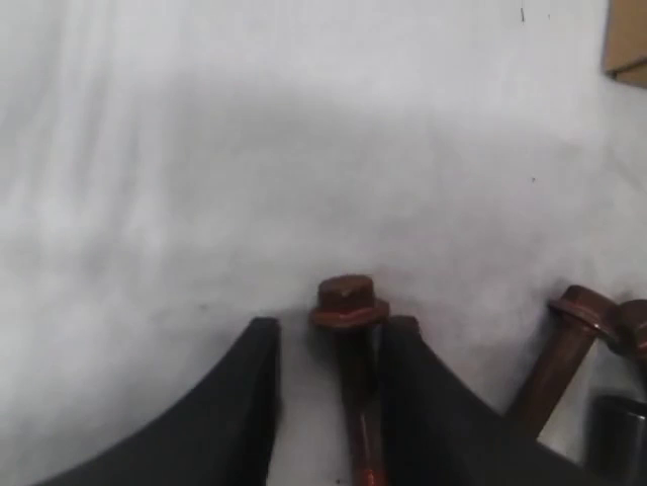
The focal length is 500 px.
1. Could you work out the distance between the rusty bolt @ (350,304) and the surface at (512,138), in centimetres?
7.1 centimetres
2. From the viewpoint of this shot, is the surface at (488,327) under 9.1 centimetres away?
no
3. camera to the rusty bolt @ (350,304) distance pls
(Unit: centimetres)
12.1 centimetres
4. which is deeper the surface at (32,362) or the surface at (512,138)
the surface at (512,138)
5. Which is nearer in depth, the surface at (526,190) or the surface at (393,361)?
the surface at (393,361)
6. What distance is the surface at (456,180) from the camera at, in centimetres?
14.3 centimetres
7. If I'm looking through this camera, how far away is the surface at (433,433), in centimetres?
7.2 centimetres
